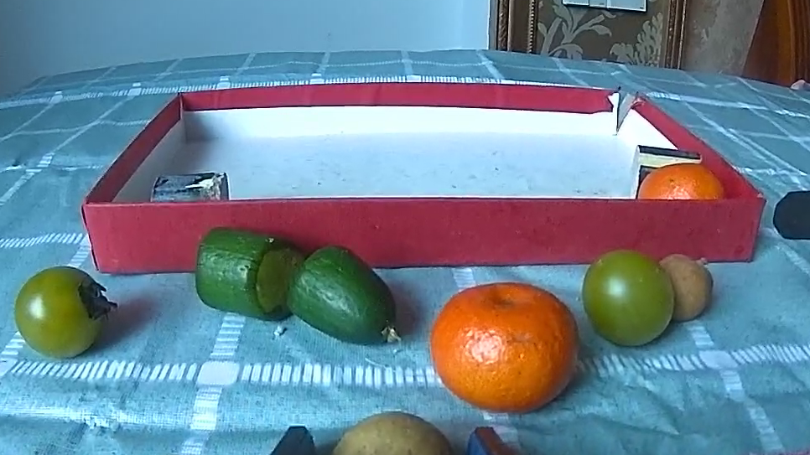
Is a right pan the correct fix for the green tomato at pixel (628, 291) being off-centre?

yes

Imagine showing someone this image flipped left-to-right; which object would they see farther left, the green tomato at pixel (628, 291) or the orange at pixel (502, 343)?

the green tomato

